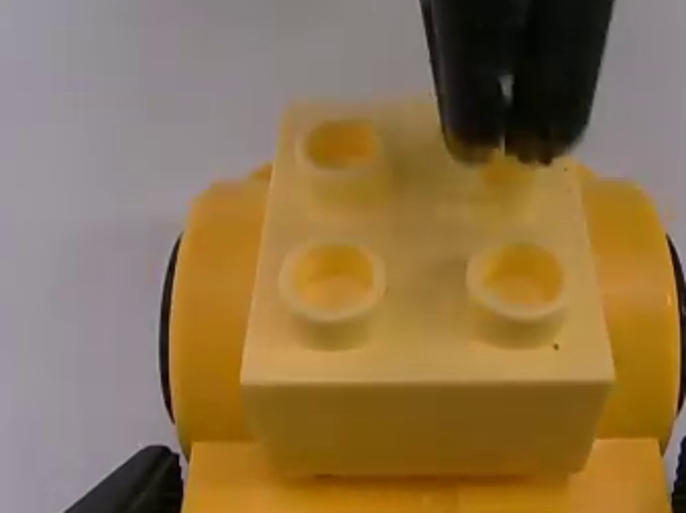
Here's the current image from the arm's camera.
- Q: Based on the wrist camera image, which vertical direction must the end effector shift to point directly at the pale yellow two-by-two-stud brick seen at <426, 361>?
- Up
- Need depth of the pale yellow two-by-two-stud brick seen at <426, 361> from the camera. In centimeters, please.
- Roughly 7.3 centimeters
